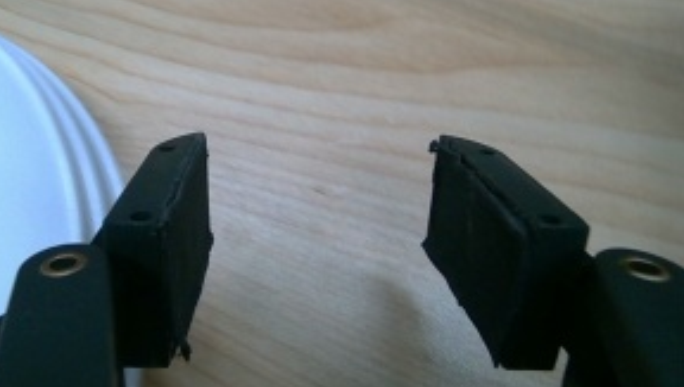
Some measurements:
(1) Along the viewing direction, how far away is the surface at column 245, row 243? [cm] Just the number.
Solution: 12.4
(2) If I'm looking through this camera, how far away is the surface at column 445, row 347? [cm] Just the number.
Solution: 11.7
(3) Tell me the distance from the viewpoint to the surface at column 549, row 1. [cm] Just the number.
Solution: 17.7
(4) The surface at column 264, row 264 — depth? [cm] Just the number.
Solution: 12.2
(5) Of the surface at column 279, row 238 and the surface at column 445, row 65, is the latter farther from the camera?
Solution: yes
